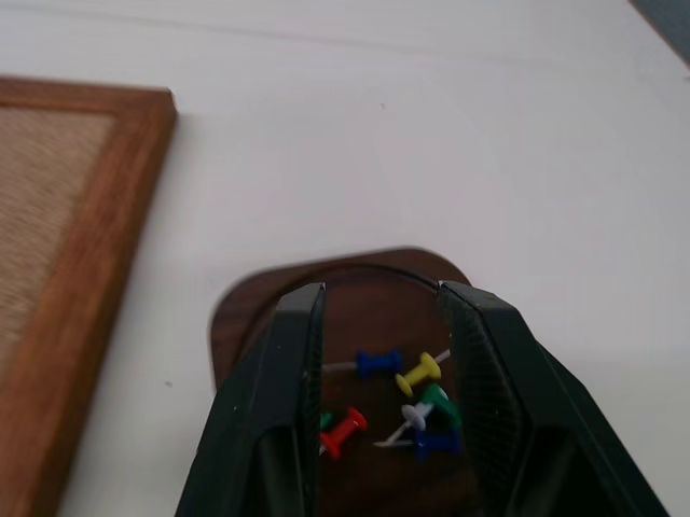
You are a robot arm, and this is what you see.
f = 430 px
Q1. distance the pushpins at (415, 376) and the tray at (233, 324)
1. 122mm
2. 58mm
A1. 2

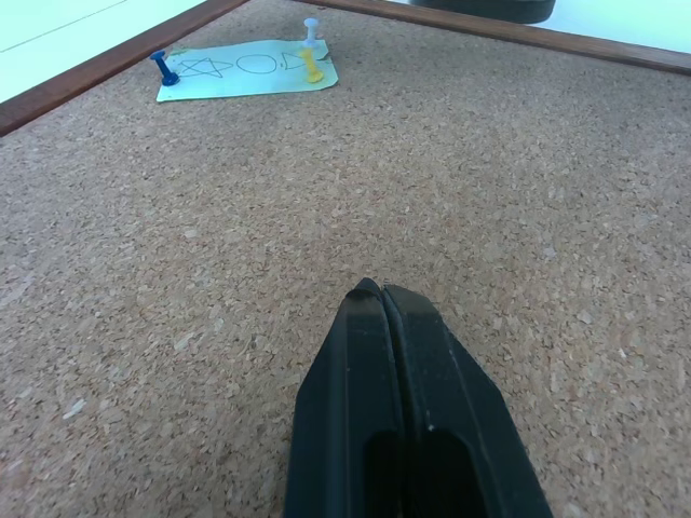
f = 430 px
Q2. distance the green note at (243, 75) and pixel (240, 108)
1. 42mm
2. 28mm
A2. 2

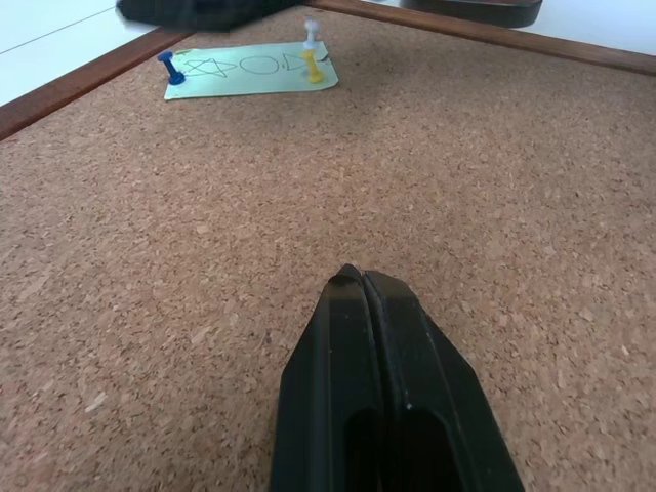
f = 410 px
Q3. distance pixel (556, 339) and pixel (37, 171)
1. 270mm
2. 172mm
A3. 2

